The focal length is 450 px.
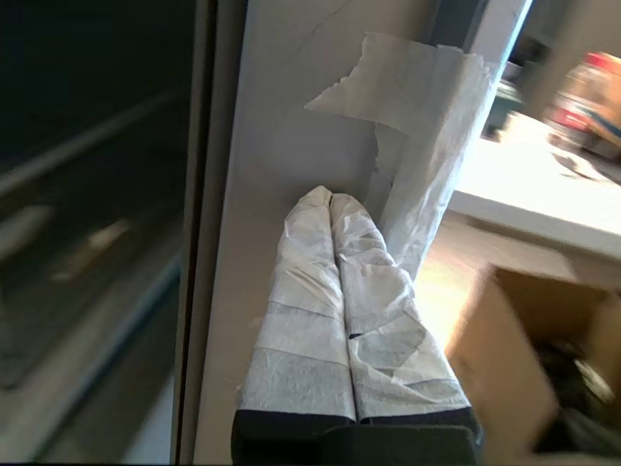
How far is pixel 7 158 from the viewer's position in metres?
0.322

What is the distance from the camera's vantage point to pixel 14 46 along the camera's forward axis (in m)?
0.305

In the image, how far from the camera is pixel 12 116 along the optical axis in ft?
1.043

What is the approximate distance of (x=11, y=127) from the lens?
12.60 inches
